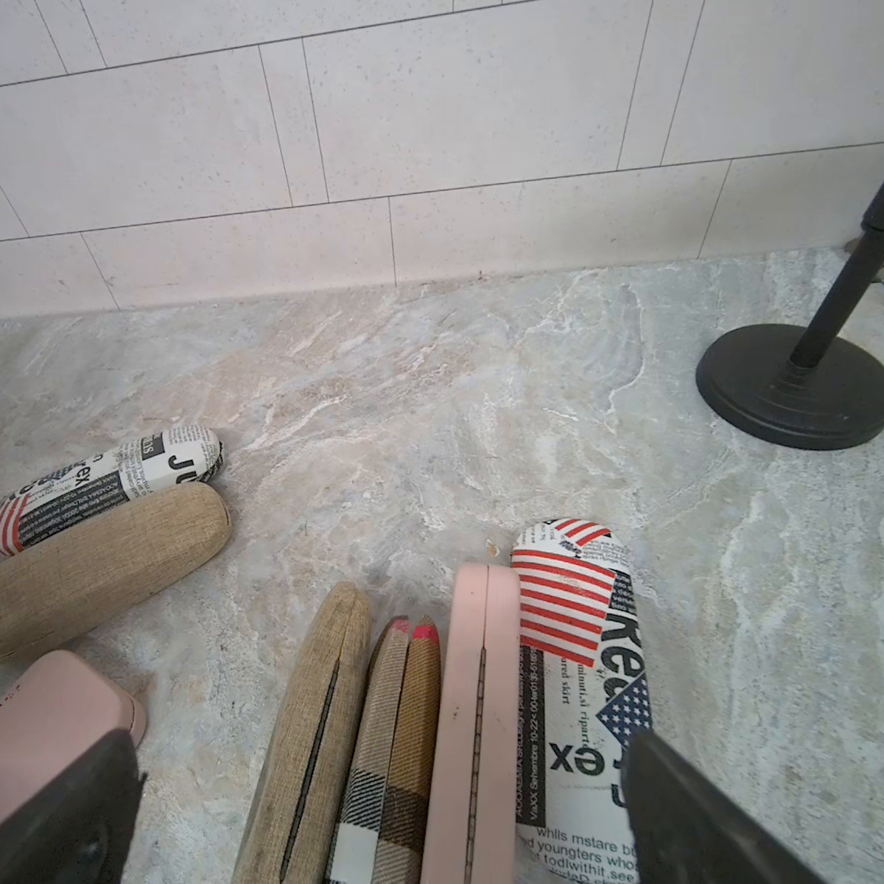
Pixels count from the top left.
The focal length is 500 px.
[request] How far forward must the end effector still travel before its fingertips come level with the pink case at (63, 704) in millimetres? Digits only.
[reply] 118
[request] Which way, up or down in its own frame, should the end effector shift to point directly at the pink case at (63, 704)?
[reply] down
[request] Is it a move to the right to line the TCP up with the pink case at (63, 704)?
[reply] no
